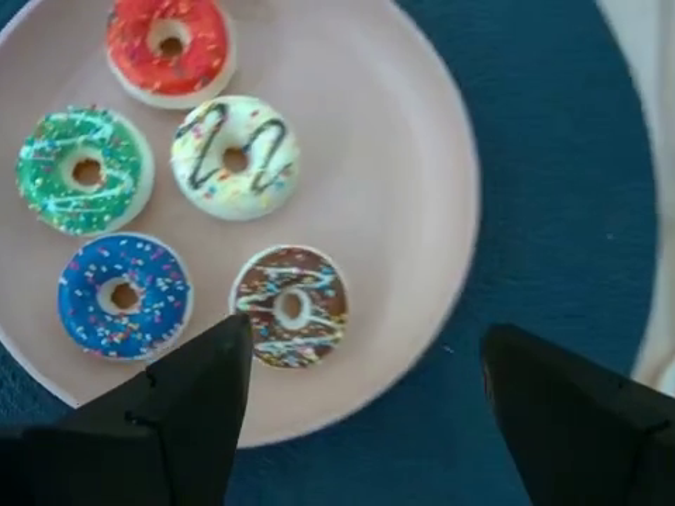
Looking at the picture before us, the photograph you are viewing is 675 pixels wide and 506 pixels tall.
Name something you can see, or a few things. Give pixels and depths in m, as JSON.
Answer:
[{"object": "pink plate", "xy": [418, 167], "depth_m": 0.193}]

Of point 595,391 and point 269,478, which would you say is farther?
point 269,478

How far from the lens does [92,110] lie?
0.163 meters

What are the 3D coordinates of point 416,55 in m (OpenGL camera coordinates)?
(0.032, 0.080, -0.185)

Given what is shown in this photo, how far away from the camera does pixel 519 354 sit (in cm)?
8.7

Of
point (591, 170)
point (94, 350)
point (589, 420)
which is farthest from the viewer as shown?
point (591, 170)

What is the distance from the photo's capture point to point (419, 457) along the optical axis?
0.196 m

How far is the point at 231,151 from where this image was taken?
0.176m

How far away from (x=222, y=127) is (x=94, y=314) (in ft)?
0.271

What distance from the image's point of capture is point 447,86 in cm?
18.2

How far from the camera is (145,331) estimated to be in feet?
0.537

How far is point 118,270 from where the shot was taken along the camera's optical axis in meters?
0.163

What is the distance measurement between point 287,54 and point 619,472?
0.184 metres

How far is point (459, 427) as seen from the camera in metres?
0.199

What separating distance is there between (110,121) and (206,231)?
53 millimetres

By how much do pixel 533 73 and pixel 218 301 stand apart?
0.179 meters

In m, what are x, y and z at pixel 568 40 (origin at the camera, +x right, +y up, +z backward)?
(0.112, 0.103, -0.221)

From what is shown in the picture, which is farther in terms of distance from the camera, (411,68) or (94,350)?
(411,68)
